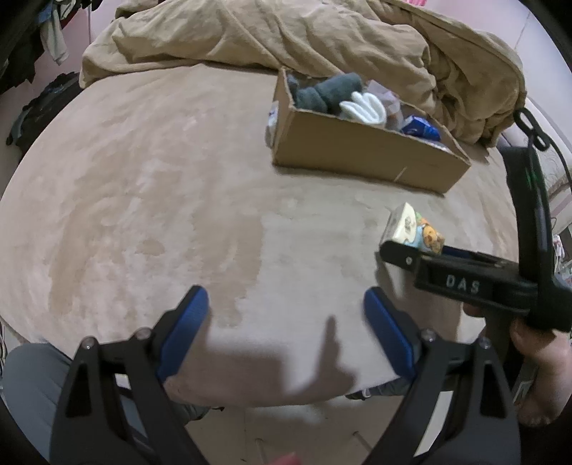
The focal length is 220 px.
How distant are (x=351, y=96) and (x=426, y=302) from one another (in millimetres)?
219

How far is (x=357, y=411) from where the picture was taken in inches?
19.30

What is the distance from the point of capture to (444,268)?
10.4 cm

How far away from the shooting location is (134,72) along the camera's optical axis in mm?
301

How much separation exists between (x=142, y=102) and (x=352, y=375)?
1.375 feet

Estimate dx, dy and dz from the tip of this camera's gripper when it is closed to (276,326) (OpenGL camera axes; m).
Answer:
(-0.005, -0.031, -0.013)

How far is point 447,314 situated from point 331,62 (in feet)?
1.452

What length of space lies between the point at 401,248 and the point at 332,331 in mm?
84

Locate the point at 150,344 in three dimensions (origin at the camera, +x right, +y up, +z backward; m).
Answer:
(-0.052, -0.044, -0.066)

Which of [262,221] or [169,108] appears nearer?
[262,221]

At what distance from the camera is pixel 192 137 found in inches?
8.19

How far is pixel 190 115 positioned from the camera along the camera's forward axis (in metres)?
0.231

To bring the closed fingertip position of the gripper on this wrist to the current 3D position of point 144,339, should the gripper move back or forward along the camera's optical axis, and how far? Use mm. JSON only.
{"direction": "back", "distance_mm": 65}

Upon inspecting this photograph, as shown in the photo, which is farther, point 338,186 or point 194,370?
point 338,186

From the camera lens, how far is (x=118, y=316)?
0.388ft

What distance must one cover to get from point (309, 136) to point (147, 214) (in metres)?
0.153

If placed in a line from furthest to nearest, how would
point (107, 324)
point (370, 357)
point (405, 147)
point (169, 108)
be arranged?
point (169, 108)
point (405, 147)
point (370, 357)
point (107, 324)

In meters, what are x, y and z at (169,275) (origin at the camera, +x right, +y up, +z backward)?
(-0.082, -0.031, -0.141)

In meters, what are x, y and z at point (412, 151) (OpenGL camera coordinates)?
(0.132, 0.083, -0.188)

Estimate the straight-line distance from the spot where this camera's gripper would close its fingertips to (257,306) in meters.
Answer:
0.030

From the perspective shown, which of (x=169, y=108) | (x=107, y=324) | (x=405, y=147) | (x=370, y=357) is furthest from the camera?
(x=169, y=108)

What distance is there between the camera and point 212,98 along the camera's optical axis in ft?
0.859

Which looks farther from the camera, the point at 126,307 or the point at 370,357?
the point at 370,357

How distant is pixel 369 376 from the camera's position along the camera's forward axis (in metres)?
0.144

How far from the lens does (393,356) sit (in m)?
0.074

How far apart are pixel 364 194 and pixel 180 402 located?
0.817 ft

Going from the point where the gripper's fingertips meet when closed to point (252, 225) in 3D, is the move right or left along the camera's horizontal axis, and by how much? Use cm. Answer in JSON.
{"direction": "left", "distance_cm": 2.5}
